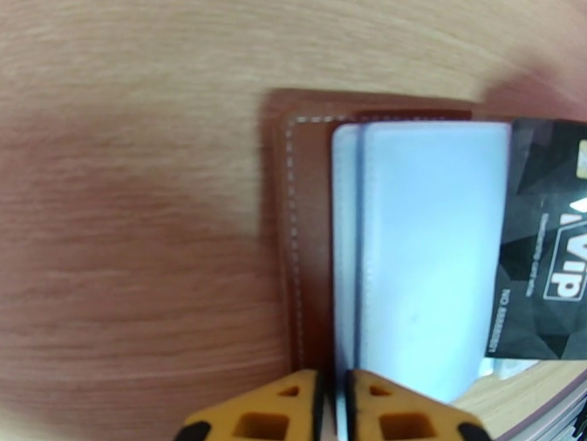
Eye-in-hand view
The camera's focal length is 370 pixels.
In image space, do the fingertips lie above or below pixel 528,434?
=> Above.
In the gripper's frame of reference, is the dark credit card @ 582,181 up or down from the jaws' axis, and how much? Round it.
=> Up: 2in.
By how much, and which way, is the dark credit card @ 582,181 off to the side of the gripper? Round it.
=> Right: 3in.
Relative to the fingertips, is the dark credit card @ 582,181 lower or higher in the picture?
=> Higher.
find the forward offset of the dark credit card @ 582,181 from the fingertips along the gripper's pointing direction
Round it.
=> About 1in.
